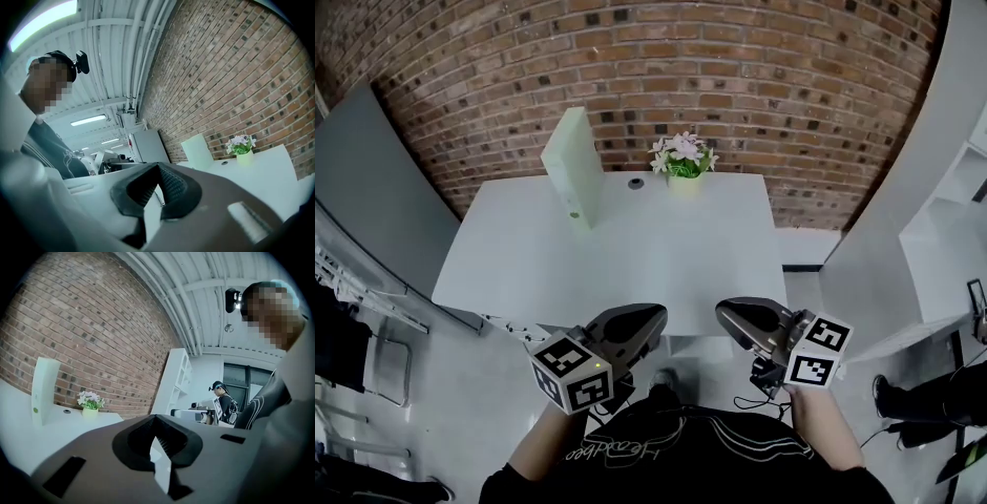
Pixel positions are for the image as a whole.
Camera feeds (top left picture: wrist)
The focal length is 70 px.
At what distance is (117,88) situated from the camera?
1.796 m

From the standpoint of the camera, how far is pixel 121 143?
411.6 cm

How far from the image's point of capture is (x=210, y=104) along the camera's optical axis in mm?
579

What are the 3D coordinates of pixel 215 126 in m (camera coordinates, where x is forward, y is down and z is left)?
(0.572, 0.016, -0.531)

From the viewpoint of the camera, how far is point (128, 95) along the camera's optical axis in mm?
1750

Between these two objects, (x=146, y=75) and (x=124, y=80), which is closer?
(x=146, y=75)

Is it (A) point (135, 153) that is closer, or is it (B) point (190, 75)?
(B) point (190, 75)

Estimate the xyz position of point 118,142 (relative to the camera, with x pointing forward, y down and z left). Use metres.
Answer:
(4.088, 1.043, 2.265)

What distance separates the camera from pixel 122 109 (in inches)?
106.64

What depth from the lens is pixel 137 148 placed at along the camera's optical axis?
1255 mm

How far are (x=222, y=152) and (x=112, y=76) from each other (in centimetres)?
235.0

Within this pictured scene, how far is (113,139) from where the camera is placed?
156.75 inches

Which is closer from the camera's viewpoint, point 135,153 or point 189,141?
point 189,141

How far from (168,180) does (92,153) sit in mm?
5812

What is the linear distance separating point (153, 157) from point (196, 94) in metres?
1.186

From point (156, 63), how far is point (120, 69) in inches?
34.35

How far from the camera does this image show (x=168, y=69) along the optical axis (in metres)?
0.898

